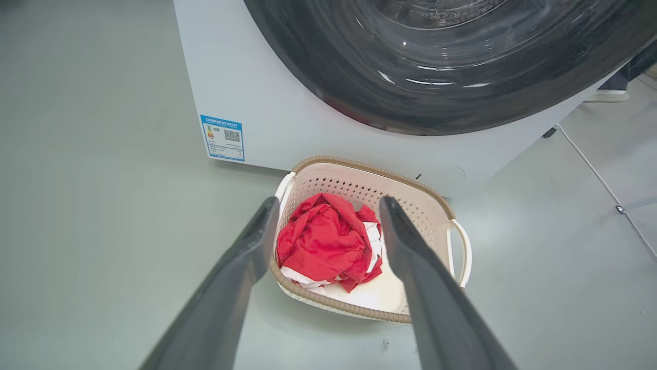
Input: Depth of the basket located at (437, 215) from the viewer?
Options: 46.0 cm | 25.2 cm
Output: 46.0 cm
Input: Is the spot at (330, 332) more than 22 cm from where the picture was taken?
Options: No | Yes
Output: Yes
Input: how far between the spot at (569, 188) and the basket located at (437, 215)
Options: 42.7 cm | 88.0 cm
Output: 88.0 cm
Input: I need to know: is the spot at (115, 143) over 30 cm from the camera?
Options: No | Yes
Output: Yes
